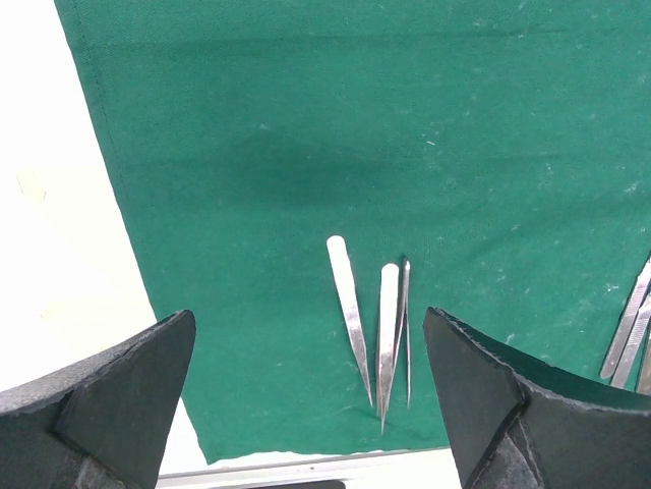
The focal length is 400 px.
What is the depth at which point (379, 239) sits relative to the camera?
227 millimetres

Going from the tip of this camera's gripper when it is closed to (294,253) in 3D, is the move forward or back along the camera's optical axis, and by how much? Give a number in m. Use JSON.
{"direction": "forward", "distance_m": 0.079}

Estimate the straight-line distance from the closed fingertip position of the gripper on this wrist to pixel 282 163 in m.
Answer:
0.087

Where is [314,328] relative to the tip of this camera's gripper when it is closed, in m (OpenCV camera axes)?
(-0.003, 0.027, 0.107)

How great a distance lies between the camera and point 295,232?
0.726 ft

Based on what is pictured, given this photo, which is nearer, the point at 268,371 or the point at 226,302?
the point at 226,302

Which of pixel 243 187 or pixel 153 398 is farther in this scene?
pixel 243 187

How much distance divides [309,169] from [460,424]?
13.8 centimetres

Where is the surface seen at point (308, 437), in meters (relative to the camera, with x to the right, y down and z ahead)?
(-0.018, 0.147, 0.306)

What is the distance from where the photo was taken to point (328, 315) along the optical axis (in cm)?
25.1

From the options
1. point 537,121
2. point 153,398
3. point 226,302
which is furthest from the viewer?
point 226,302

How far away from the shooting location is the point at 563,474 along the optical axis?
6.4 centimetres

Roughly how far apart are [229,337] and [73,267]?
99 millimetres

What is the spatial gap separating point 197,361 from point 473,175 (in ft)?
0.678

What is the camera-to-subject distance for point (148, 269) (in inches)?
8.94

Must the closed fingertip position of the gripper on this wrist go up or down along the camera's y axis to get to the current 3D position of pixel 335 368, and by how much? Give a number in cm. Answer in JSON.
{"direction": "down", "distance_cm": 5.8}

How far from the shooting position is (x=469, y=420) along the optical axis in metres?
0.103

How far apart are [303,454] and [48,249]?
23.8cm

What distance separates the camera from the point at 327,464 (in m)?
0.332

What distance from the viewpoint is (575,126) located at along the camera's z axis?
20.1 centimetres

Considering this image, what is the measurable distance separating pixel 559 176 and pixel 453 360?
15.0cm

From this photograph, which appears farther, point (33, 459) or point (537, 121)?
point (537, 121)

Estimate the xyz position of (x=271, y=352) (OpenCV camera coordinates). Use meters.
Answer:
(-0.041, 0.070, 0.263)

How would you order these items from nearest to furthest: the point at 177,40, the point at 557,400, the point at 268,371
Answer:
the point at 557,400 → the point at 177,40 → the point at 268,371

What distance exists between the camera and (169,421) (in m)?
0.122

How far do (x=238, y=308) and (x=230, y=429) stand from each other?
115 mm

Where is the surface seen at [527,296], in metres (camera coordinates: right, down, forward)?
(0.125, 0.031, 0.253)
